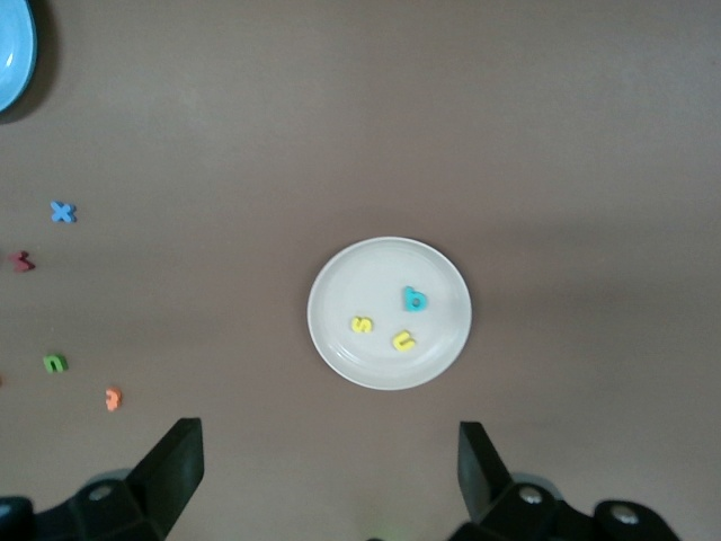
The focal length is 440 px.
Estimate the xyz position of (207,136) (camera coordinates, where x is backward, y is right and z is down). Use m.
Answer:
(-0.507, -0.181, -0.158)

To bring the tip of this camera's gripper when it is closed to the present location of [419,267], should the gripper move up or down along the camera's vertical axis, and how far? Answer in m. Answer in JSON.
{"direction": "up", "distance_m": 0.065}

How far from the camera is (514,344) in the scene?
559 mm

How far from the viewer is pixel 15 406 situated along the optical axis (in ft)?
2.025

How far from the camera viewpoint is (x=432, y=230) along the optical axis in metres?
0.524

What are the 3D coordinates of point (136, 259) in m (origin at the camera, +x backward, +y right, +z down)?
(-0.551, -0.288, -0.016)

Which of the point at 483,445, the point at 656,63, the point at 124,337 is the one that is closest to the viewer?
the point at 483,445

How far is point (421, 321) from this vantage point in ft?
1.804

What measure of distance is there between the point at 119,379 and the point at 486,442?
1.992 feet

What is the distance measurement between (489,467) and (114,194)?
1.818ft

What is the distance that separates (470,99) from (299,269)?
0.281 meters

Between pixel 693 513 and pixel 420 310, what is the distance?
498mm

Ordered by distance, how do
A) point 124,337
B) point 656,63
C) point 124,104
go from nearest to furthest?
1. point 656,63
2. point 124,104
3. point 124,337

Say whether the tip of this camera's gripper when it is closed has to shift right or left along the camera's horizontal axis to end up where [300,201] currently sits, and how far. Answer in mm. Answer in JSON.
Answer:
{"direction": "left", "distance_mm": 65}

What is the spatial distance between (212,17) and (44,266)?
14.85 inches

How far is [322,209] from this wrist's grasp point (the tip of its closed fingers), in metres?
0.386

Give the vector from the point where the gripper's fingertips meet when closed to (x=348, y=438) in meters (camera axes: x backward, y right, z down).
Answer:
(-0.444, -0.010, 0.173)

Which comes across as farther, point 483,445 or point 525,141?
point 525,141

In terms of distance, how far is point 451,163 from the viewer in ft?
1.648

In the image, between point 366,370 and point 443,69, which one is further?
point 366,370

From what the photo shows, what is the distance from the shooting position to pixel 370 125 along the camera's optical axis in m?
0.495

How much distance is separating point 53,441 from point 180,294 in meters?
0.315

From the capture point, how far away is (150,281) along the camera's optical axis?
558 mm

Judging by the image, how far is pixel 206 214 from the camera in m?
0.532

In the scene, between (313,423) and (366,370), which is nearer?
(366,370)

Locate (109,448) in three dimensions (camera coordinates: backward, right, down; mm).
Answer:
(-631, -370, 257)

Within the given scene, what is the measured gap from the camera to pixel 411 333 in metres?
0.555
